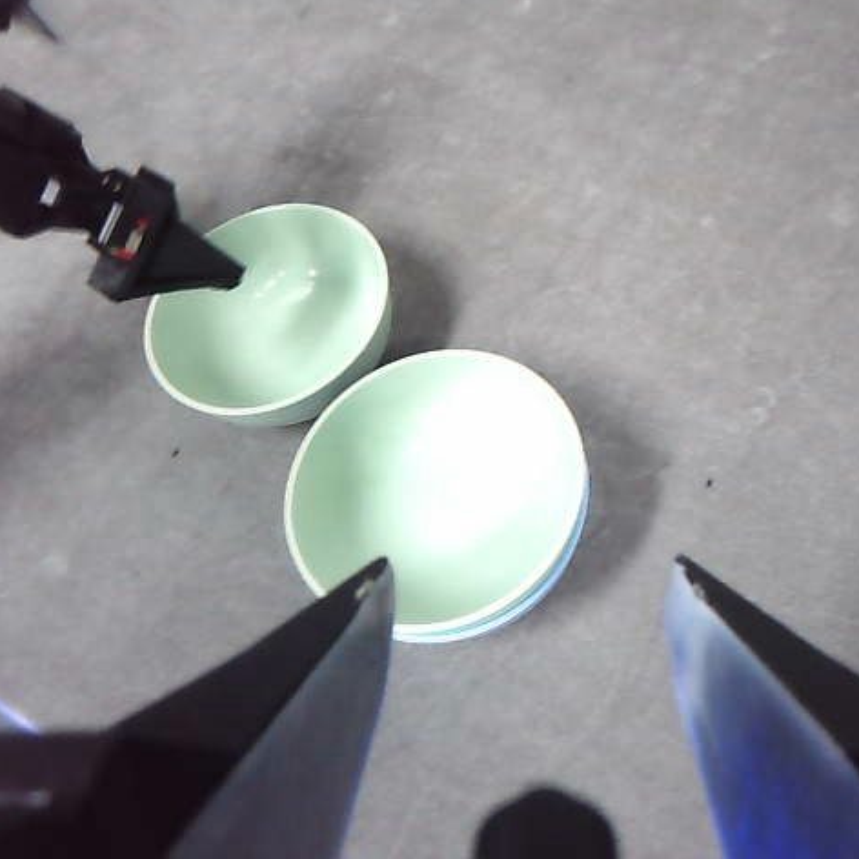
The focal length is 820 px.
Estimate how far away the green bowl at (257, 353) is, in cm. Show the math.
Actual size ≈ 13.5 cm
Edges: (186, 405), (363, 227)
Apparent size = √((363 - 186)² + (405 - 227)²) = 251 px
Depth = focal length × actual size / apparent size = 820 × 13.5 / 251 = 44.1 cm
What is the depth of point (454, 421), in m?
0.427
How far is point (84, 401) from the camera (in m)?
0.501
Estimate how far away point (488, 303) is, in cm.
48.7
